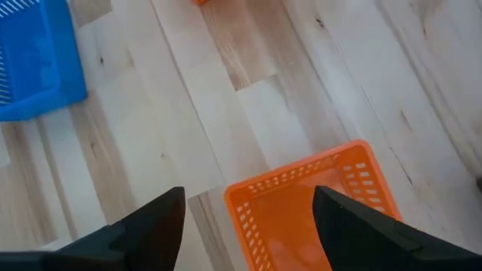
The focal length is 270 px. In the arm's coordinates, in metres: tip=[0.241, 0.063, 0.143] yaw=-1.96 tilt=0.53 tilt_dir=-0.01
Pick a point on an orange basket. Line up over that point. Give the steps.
Orange basket: pixel (269, 200)
Spot straight below the gripper: (270, 193)
Gap right in the picture ≈ -0.001 m
Gap up in the picture ≈ -0.007 m
Picture right, in the arm's axes = (cos(yaw), sin(yaw)) = (cos(-1.96), sin(-1.96)) = (-0.379, -0.925)
Picture up, in the arm's axes = (-sin(yaw), cos(yaw)) = (0.925, -0.379)
Move = gap right · picture right + gap up · picture up = -0.001 · (-0.379, -0.925) + (-0.007) · (0.925, -0.379) = (-0.006, 0.004) m
New position = tip + move = (0.241, 0.063) + (-0.006, 0.004) = (0.235, 0.067) m
Distance to move = √((-0.006)² + 0.004²) = 0.007 m
Lined up already (within 0.02 m)? 0.007 < 0.02, so yes
